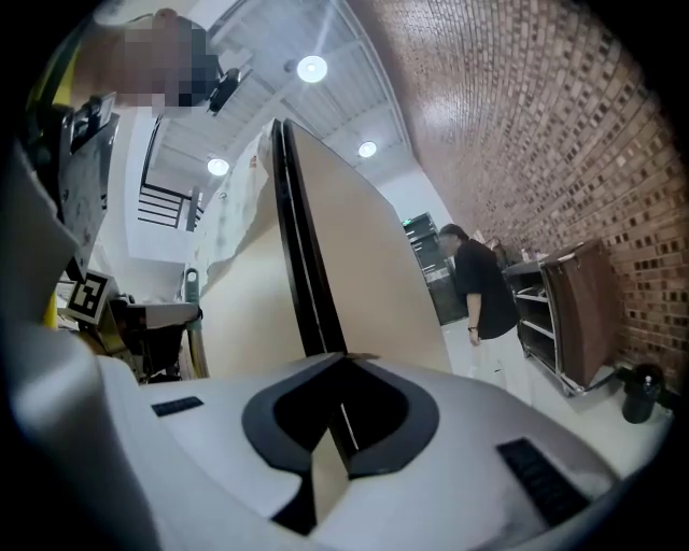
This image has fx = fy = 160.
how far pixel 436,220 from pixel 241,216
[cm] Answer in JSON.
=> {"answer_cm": 426.3}
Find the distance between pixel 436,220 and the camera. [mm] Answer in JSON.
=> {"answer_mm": 3605}
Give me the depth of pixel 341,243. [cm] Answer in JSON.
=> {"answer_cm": 35.2}
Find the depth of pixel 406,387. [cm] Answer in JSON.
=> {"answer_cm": 6.2}
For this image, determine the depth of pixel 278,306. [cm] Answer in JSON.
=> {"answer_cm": 26.9}
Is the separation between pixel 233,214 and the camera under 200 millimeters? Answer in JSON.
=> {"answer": false}
